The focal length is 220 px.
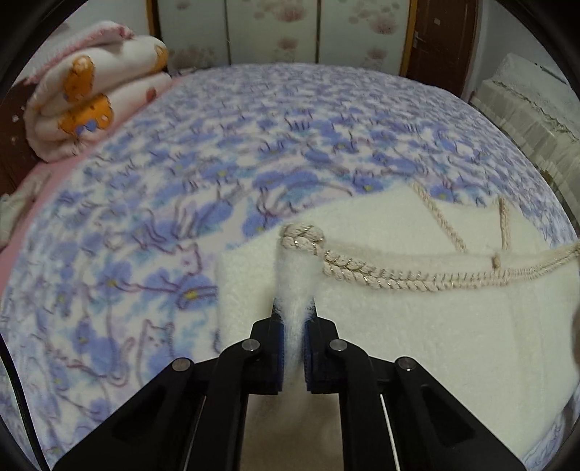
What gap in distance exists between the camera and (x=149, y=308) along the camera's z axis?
0.178 m

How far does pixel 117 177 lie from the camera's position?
11.84 inches

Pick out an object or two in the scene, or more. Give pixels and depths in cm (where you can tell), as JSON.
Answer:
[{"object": "cream fleece garment", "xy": [416, 326], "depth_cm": 13.8}, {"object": "folded pink bear-print quilt", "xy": [90, 94]}, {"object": "blue floral blanket", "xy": [253, 137], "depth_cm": 35.1}]

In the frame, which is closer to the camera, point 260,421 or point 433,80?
point 260,421

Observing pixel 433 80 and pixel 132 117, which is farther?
pixel 433 80

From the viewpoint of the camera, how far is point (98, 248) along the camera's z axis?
8.42 inches

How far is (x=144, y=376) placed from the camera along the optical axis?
0.459ft

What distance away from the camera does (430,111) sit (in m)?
0.526

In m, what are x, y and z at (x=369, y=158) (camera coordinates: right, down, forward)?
(0.124, -0.135, 0.311)

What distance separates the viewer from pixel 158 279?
195 mm

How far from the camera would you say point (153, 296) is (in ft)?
0.606

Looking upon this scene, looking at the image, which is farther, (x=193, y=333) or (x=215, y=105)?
(x=215, y=105)

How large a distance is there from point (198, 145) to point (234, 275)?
11.29 inches

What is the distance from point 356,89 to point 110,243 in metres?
0.769

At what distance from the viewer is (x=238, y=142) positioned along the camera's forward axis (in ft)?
1.121

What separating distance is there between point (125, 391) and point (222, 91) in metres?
0.767

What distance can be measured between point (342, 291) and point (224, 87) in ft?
2.555

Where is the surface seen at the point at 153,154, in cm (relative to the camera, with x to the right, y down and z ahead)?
(-25.0, -16.9, 33.3)
